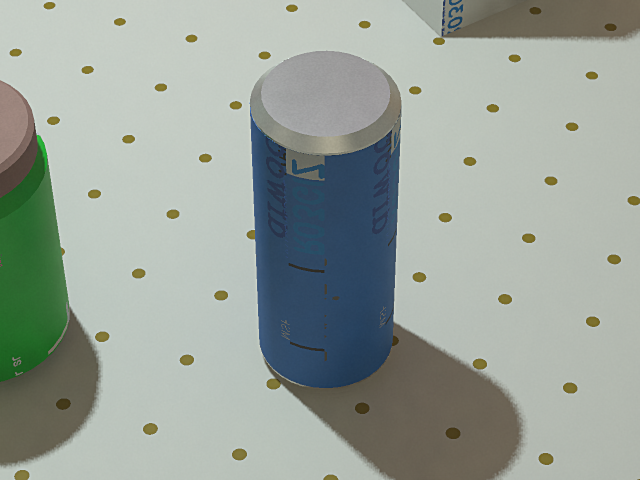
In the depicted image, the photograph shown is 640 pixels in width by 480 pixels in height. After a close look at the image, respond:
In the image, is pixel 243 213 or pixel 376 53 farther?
pixel 376 53

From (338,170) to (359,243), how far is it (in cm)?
4.0

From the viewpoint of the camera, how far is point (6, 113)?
68.3 centimetres

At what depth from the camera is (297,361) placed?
28.40 inches

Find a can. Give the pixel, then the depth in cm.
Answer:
(325,216), 66.1 cm

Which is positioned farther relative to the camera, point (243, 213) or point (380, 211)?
point (243, 213)

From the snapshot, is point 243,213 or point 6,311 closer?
point 6,311

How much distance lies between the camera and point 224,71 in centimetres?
86.6

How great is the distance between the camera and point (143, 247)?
31.05 inches

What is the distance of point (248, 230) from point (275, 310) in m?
0.093

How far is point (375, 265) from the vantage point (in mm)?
690

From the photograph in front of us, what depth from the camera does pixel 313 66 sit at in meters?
0.664

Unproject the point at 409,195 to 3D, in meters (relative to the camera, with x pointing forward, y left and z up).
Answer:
(0.810, -0.039, 0.019)

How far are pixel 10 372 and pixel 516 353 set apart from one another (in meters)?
0.199

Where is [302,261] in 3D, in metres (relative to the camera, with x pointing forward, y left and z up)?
(0.680, 0.006, -0.008)

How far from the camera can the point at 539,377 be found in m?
0.739

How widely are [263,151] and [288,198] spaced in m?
0.019

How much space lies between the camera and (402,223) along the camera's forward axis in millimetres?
798
